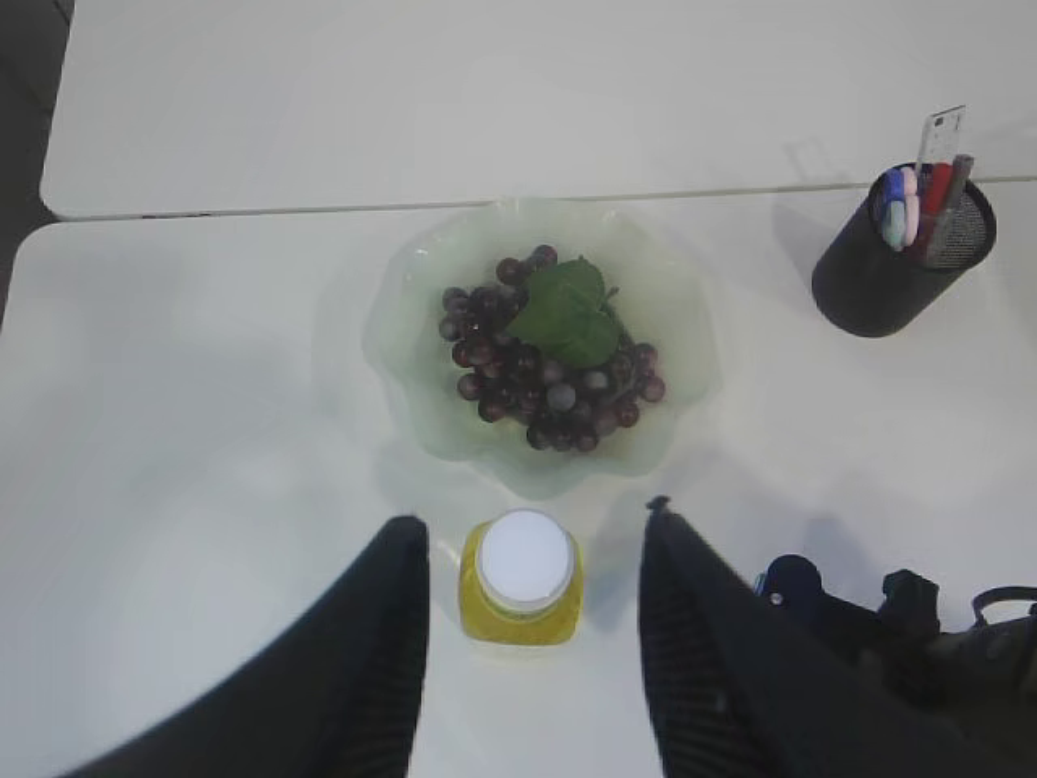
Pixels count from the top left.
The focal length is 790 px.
Teleop here, how wide is the white cap so I can set the jaws? Give it in cm. A rough figure will do.
4 centimeters
Length of the straight line joining the ruler near (943, 132) and the black pen holder near (900, 261)? Give it in cm. A rough figure will do.
9 centimeters
depth of the ruler
Give it in cm. A rough figure will do.
51 centimeters
